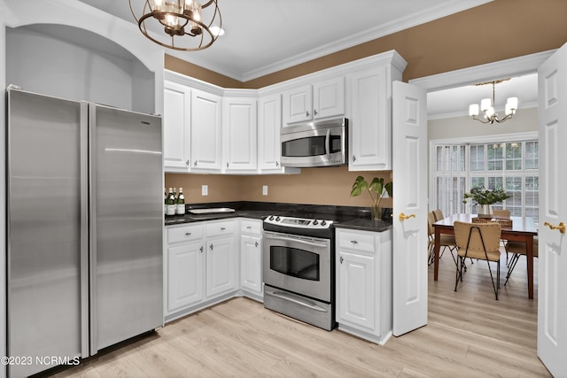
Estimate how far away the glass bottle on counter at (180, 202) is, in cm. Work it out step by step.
Edges: (180, 187), (180, 214)
True span ≈ 30.0 cm
Span in pixels = 214 - 187 = 27 px
Focal length ≈ 310 px
Distance from the camera = focal length · true span / span in pixels = 310 · 30.0 / 27 = 344.4 cm
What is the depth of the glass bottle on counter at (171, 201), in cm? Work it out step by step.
Edges: (169, 187), (171, 215)
True span ≈ 29.6 cm
Span in pixels = √((171 - 169)² + (215 - 187)²) = 28 px
Distance from the camera = focal length · true span / span in pixels = 310 · 29.6 / 28 = 327.7 cm
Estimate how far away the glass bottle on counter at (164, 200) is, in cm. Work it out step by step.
Edges: (165, 187), (165, 215)
True span ≈ 29.4 cm
Span in pixels = 215 - 187 = 28 px
Distance from the camera = focal length · true span / span in pixels = 310 · 29.4 / 28 = 325.5 cm
